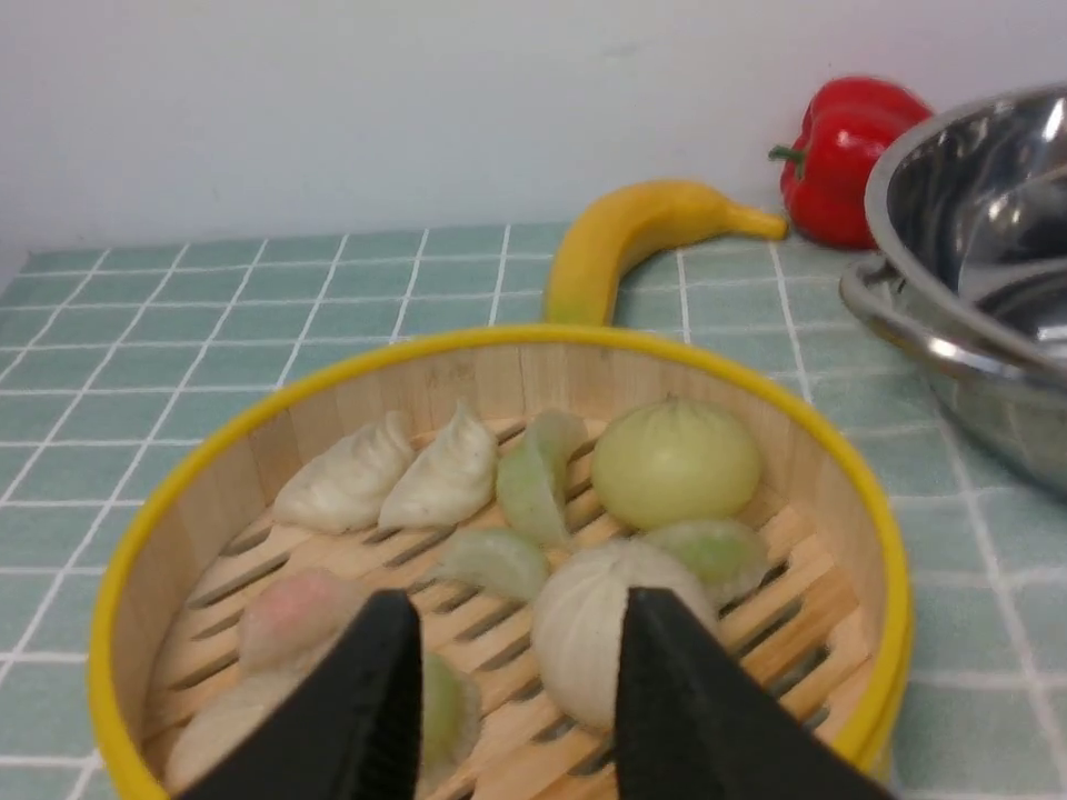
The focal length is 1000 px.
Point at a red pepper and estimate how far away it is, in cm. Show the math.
Pixel: (864, 109)
Edges: (806, 237), (875, 78)
Size in the image = √((875 - 806)² + (237 - 78)²) = 173 px
Physical size ≈ 8.1 cm
Depth = focal length · physical size / size in the image = 1000 · 8.1 / 173 = 46.8 cm
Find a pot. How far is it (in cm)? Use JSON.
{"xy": [1031, 287], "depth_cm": 43.0}
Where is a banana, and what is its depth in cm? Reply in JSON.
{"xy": [656, 215], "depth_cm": 49.8}
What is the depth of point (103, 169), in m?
0.545
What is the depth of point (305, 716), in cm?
8.6
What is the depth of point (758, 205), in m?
0.548
